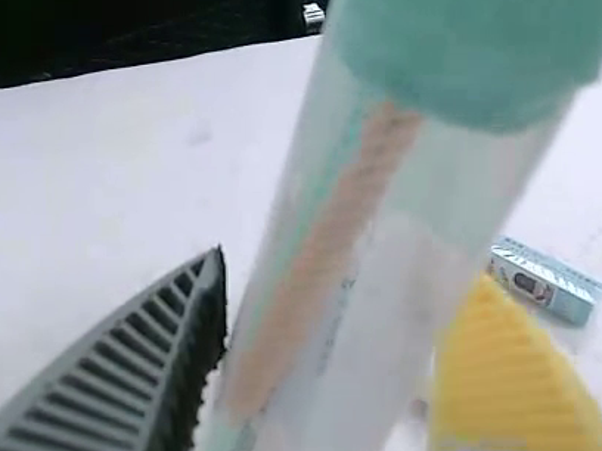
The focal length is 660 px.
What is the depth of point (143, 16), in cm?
73.0
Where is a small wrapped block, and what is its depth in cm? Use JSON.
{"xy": [543, 282], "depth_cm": 29.8}
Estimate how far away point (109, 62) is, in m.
0.727
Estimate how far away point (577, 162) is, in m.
0.393
